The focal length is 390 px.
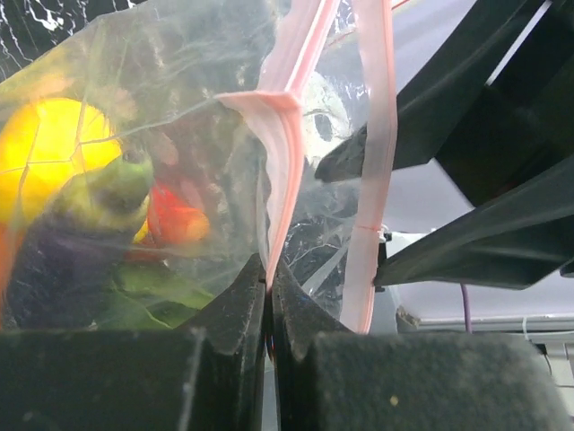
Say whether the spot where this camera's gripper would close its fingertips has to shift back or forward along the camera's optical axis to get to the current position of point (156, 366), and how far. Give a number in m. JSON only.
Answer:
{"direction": "back", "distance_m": 0.117}

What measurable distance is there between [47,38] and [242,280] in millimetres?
407

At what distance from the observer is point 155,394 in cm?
3.0

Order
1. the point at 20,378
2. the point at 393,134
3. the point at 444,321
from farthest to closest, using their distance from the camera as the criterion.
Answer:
the point at 444,321, the point at 393,134, the point at 20,378

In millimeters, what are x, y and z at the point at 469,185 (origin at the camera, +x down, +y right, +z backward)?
(-16, 95, -205)

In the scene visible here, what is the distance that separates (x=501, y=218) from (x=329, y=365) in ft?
0.43

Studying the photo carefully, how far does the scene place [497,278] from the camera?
0.576 feet

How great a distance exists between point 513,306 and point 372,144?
747 millimetres

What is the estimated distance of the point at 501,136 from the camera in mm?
185

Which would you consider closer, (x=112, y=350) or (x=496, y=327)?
(x=112, y=350)

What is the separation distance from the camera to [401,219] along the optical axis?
0.83 metres

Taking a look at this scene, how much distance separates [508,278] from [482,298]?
27.38 inches

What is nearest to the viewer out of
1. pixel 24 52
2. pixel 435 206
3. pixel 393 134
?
pixel 393 134

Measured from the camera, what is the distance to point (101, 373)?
0.101 feet

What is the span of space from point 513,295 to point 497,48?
28.53 inches

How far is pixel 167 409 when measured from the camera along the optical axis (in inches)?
1.20

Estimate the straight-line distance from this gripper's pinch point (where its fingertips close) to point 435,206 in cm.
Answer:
69.8

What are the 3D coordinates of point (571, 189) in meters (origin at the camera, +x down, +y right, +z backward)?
(-0.009, 0.096, -0.133)

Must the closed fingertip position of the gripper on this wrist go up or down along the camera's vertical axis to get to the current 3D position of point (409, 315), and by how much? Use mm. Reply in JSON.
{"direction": "down", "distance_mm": 212}

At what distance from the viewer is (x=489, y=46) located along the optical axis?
6.35 inches

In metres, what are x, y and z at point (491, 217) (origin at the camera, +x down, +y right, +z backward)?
(0.001, 0.074, -0.143)

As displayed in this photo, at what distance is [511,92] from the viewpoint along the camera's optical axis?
7.06 inches

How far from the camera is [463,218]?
0.15 meters

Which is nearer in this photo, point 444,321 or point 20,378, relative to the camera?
point 20,378

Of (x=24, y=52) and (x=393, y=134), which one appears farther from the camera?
(x=24, y=52)

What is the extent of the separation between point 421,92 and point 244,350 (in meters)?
0.15

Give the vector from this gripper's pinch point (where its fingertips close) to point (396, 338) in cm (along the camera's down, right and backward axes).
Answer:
(-0.9, 1.7, 11.6)
